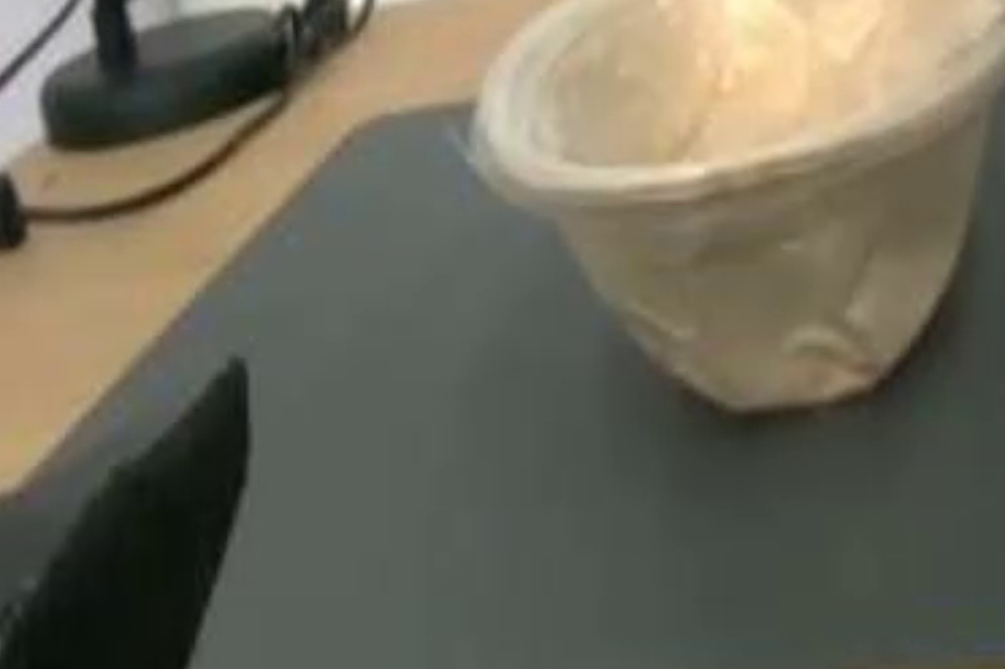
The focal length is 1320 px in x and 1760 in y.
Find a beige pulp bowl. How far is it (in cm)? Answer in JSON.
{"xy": [700, 88], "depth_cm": 42.3}
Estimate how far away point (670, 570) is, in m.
0.313
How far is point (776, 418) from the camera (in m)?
0.355
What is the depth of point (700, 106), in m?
0.421
